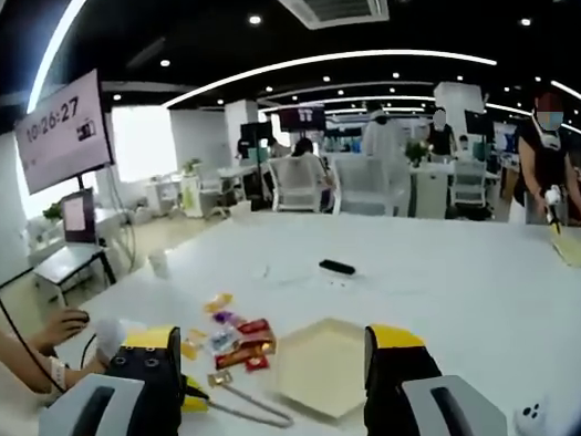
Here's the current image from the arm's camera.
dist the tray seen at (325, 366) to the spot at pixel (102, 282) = 2.62 m
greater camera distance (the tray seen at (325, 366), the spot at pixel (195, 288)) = the spot at pixel (195, 288)
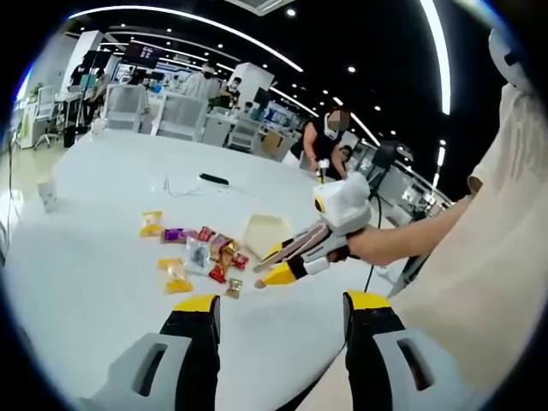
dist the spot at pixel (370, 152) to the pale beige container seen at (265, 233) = 5.51 m
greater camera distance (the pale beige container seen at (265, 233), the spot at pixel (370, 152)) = the spot at pixel (370, 152)
